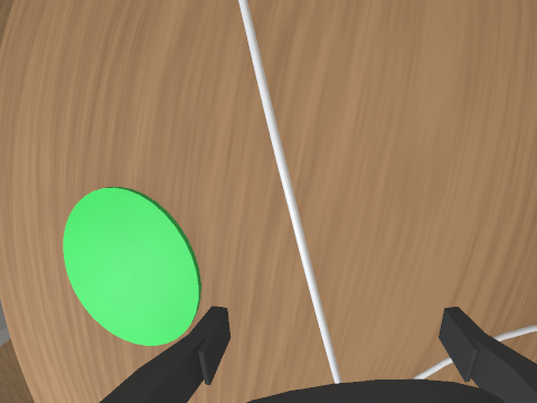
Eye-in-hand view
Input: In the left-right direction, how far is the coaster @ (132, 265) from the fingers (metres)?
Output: Left by 0.106m
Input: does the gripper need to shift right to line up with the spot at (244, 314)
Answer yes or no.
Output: No
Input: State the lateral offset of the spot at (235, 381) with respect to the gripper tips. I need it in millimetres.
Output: Left by 57mm
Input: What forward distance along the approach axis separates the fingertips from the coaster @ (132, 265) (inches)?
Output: 0.8in
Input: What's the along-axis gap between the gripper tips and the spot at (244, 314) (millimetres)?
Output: 24mm
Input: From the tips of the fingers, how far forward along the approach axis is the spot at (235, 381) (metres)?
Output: 0.025m
